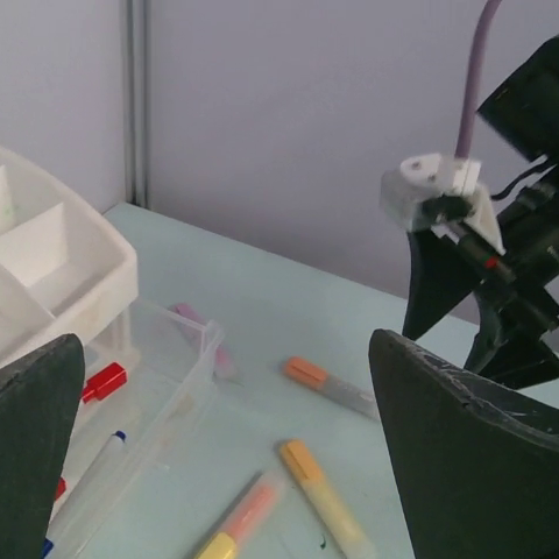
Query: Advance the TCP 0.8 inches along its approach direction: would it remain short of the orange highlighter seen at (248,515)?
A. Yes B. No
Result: A.
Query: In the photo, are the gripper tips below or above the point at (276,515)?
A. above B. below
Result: A.
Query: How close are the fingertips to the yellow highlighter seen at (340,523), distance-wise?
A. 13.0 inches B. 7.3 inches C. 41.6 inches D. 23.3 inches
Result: A.
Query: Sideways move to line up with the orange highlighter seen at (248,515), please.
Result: 0.7 inches right.
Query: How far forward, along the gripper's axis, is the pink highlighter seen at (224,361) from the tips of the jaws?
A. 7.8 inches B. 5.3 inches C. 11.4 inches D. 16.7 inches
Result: A.
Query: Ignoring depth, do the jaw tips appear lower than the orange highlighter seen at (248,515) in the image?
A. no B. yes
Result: A.
